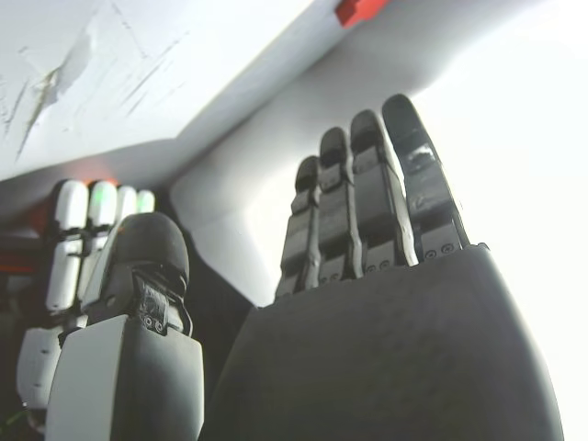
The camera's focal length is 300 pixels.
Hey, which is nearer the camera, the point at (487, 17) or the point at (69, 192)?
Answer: Looks like the point at (69, 192).
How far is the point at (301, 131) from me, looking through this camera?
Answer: Around 16 inches.
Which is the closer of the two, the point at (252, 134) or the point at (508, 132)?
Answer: Should be the point at (508, 132).
